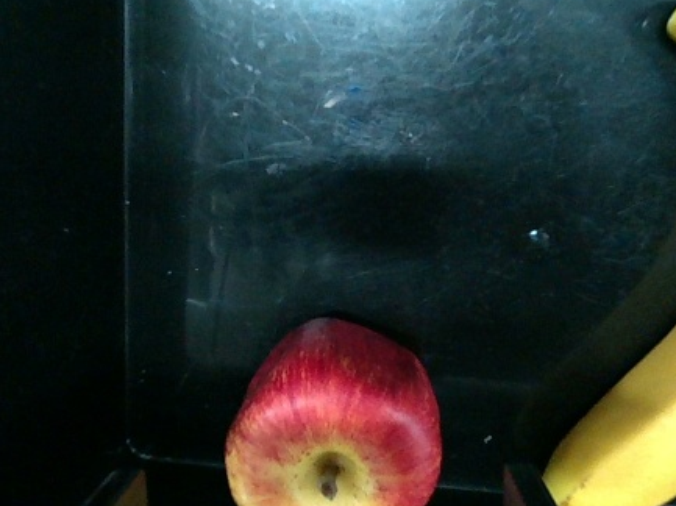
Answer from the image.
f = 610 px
**Question:** depth of the red apple
Roughly is fine. Write numbers in words.
**Answer:** seventeen centimetres

**Question:** Please estimate how far the surface at x=503, y=66 lies from the surface at x=478, y=466. Roughly is fine. Write numbers in words.
**Answer:** sixteen centimetres

**Question:** What's the camera's distance to the surface at x=597, y=220? Roughly is fine. Write numbers in words.
**Answer:** twenty-two centimetres

